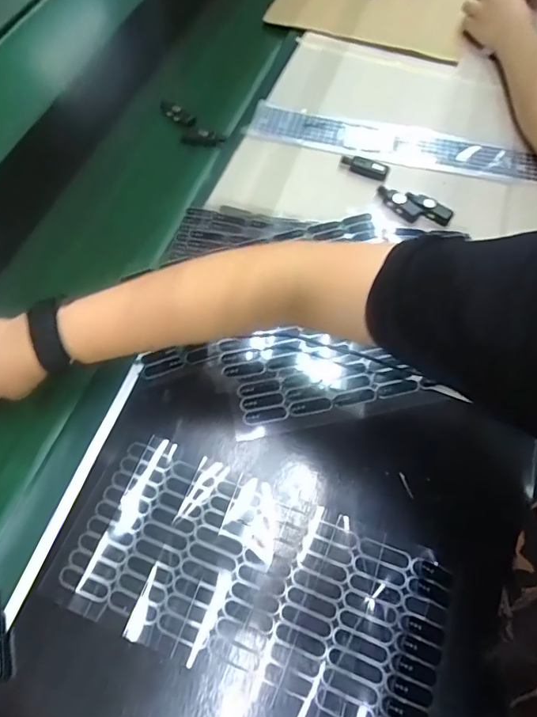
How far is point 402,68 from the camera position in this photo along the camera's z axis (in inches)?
26.09

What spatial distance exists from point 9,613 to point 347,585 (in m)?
0.25

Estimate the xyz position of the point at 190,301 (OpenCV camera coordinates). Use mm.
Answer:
(-53, -38, 311)

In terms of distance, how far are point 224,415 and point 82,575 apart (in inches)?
6.61

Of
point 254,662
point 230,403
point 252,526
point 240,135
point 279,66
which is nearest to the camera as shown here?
point 254,662

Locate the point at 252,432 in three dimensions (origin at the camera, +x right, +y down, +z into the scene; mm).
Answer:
(-14, 66, 416)

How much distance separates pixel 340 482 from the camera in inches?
15.76

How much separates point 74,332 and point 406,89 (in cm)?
62.1

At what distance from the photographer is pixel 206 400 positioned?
0.43m

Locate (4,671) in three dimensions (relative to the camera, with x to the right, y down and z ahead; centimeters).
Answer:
(-18.2, 21.6, 31.8)

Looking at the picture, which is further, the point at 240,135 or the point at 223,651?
the point at 240,135

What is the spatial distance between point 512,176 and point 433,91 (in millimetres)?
209

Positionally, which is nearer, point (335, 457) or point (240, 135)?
point (335, 457)

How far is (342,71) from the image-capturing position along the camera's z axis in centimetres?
72.0

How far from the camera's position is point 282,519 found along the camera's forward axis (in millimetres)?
383

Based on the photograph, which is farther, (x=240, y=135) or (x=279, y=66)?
(x=279, y=66)

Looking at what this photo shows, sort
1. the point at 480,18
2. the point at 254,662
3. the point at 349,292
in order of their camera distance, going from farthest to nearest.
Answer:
the point at 480,18
the point at 254,662
the point at 349,292

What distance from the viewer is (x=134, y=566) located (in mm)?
359

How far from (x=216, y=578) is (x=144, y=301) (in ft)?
0.71

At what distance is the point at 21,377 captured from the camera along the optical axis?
0.35 metres

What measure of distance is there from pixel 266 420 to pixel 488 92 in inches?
22.62

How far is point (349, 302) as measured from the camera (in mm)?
296

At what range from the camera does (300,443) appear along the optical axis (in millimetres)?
414
